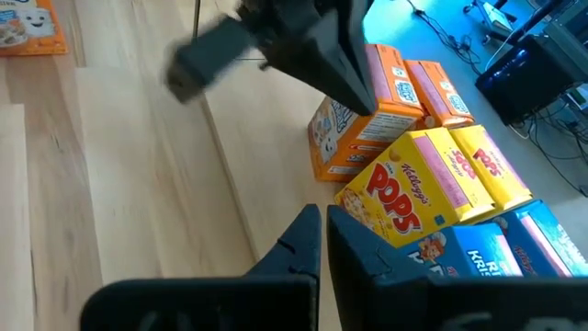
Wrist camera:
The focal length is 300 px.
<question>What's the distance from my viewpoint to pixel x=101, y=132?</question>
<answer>30.2 centimetres</answer>
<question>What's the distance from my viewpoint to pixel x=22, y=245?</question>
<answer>23.5 centimetres</answer>
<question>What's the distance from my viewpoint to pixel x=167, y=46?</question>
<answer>38.9 centimetres</answer>
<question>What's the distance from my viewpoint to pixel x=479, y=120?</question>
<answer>219.4 centimetres</answer>
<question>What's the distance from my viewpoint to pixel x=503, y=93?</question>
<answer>232.3 centimetres</answer>
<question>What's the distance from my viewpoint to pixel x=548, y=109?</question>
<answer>253.6 centimetres</answer>
